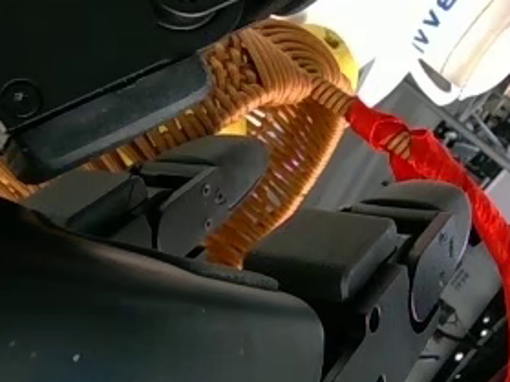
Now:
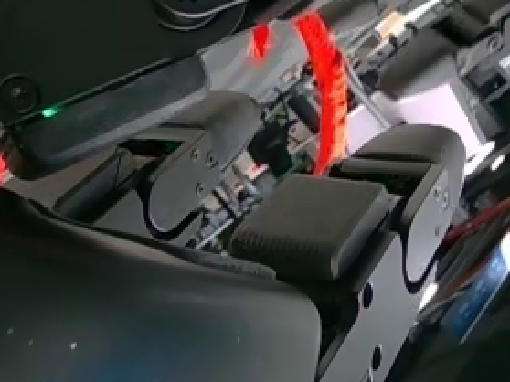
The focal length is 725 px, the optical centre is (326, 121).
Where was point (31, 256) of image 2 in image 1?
on the gripper
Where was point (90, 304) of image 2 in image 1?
on the gripper
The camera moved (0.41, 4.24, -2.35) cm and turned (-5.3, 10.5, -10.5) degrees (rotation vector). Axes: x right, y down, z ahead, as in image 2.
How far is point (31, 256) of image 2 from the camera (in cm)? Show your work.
Same point in image 1: it moves with the camera, so can't triangulate
Depth by eye ≈ 6.4 cm
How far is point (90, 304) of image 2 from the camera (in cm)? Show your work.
Same point in image 1: it moves with the camera, so can't triangulate
Depth by eye ≈ 6.5 cm
